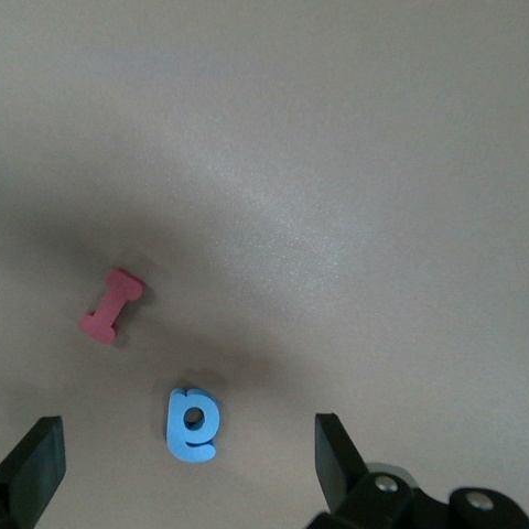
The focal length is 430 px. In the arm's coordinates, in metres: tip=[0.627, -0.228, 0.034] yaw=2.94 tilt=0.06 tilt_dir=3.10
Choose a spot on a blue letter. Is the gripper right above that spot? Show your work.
Blue letter: pixel (190, 441)
Spot straight below the gripper: (190, 393)
Gap right in the picture ≈ 0.000 m
Gap up in the picture ≈ -0.023 m
Picture right, in the arm's axes = (cos(yaw), sin(yaw)) = (cos(2.94), sin(2.94)) = (-0.980, 0.200)
Picture up, in the arm's axes = (-sin(yaw), cos(yaw)) = (-0.200, -0.980)
Move = gap right × picture right + gap up × picture up = 0.000 × (-0.980, 0.200) + (-0.023) × (-0.200, -0.980) = (0.005, 0.023) m
Goal = tip + move = (0.627, -0.228) + (0.005, 0.023) = (0.632, -0.205) m
Length of the move = √(0.005² + 0.023²) = 0.024 m
Lined up (within 0.02 m)? 0.024 ≥ 0.02, so no
